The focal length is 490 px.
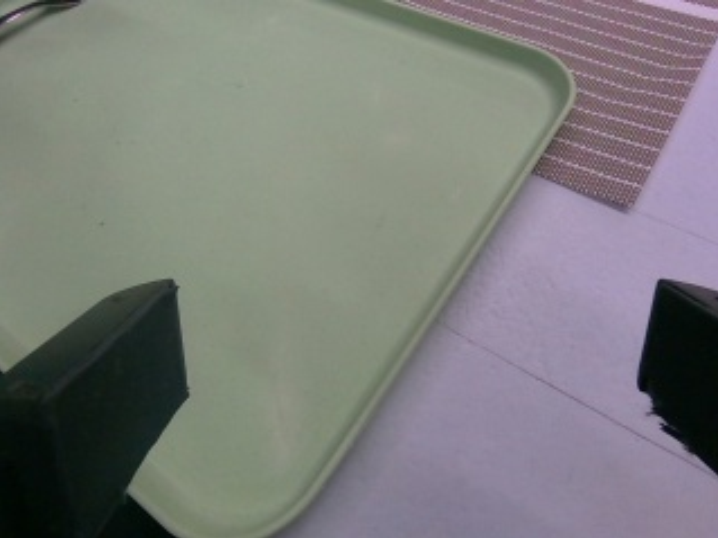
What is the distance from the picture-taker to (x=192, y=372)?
7.57 inches

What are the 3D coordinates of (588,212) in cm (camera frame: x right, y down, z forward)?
(10.1, -2.5, 21.4)

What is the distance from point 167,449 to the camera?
0.585 feet

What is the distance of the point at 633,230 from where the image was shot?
0.680 ft

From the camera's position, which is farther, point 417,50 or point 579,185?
point 417,50

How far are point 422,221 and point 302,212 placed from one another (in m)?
0.055

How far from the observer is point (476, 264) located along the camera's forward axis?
207 millimetres

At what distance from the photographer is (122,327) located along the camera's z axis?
0.238ft

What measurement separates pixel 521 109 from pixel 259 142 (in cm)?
13.3

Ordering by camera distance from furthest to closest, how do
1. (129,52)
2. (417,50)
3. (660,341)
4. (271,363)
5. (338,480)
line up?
(129,52) → (417,50) → (271,363) → (338,480) → (660,341)

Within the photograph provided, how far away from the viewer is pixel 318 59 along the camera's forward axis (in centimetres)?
27.9

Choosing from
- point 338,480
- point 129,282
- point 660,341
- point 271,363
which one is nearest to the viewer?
point 660,341

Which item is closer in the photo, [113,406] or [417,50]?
[113,406]

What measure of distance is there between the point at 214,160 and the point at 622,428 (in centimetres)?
21.4

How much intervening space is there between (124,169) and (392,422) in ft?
0.609

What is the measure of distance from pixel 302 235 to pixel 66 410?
0.164 meters

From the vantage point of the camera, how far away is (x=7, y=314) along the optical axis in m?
0.215

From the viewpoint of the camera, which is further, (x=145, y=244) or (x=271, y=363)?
(x=145, y=244)

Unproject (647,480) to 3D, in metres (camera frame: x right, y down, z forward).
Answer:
(0.096, 0.071, 0.161)

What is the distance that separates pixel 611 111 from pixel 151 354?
0.245 metres

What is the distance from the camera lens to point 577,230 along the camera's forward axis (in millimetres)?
210

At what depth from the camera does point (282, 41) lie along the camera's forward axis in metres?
0.291

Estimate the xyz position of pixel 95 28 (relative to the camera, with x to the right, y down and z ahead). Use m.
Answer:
(-0.172, -0.157, 0.320)
